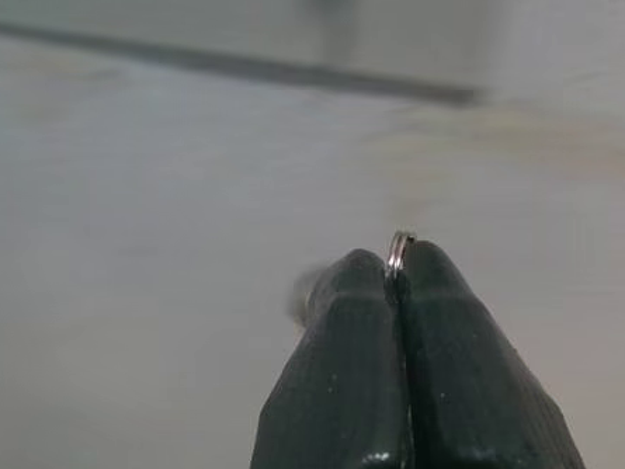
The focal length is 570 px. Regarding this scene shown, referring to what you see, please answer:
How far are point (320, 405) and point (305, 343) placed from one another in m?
0.012

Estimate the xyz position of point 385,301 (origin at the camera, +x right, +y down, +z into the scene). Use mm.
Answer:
(10, 9, 76)

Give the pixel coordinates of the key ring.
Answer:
[398, 249]

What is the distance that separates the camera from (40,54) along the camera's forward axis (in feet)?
1.307

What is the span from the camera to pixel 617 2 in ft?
1.019

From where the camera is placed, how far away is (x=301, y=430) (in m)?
0.059

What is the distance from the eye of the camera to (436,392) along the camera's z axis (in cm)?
6.2

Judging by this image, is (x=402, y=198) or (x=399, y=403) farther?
(x=402, y=198)

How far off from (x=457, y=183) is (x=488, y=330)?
0.308m

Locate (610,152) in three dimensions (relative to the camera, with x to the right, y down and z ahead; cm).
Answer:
(18.3, -5.1, 34.0)

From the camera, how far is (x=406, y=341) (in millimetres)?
71

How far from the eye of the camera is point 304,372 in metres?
0.066

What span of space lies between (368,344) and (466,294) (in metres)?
0.018

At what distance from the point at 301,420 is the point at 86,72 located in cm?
39.2

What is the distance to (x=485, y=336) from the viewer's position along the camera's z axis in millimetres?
68

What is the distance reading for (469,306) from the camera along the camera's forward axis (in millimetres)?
73
